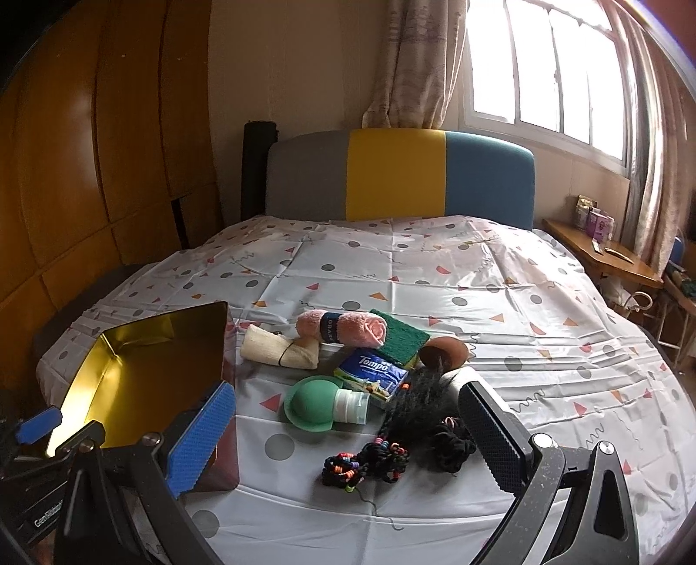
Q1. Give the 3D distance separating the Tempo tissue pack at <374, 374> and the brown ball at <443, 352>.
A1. About 9.2 cm

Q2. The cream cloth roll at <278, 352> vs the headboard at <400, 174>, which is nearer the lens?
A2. The cream cloth roll

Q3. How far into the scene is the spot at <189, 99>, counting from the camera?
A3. About 94.2 cm

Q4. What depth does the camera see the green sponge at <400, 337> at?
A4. About 35.0 cm

